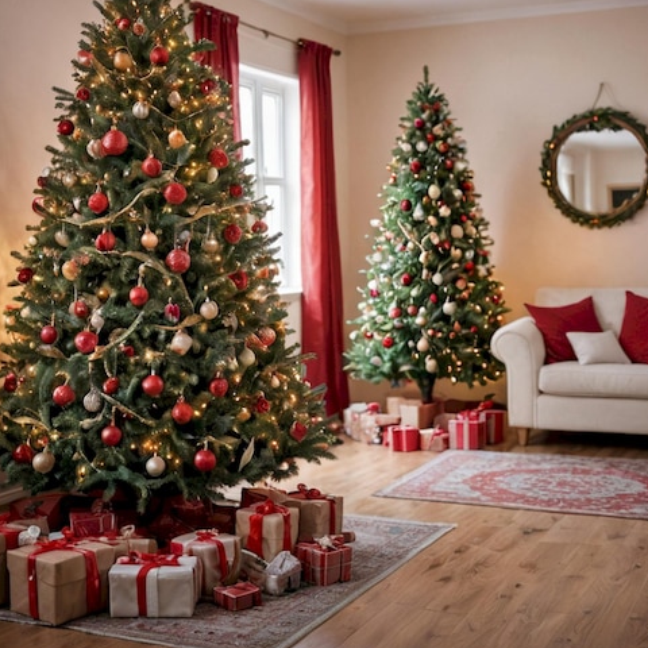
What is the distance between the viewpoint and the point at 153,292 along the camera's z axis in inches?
164

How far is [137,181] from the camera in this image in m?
4.24

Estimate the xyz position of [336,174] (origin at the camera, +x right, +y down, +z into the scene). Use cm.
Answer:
(10, -112, 796)

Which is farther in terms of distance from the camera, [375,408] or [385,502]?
[375,408]

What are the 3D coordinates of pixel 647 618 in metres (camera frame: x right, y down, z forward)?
(1.04, 0.95, 3.45)

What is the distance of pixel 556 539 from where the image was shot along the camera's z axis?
444cm

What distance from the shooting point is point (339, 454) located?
6512mm

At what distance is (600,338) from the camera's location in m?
6.44

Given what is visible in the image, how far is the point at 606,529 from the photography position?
15.0 feet

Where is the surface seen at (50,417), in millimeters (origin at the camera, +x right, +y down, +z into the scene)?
(-1086, 372, 4248)

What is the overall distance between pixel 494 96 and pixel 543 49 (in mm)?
469

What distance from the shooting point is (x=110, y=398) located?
4.11m

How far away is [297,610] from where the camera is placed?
3600mm

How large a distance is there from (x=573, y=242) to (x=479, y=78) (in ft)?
4.48

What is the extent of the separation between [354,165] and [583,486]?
11.7ft

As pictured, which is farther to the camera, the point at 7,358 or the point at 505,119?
the point at 505,119

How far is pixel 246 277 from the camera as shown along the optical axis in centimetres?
440

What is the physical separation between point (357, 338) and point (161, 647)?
156 inches

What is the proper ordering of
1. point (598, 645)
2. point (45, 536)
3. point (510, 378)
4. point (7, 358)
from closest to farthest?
point (598, 645)
point (45, 536)
point (7, 358)
point (510, 378)

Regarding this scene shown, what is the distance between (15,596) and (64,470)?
0.73 meters

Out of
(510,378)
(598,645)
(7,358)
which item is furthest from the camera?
(510,378)

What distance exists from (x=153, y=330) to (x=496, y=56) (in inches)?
172
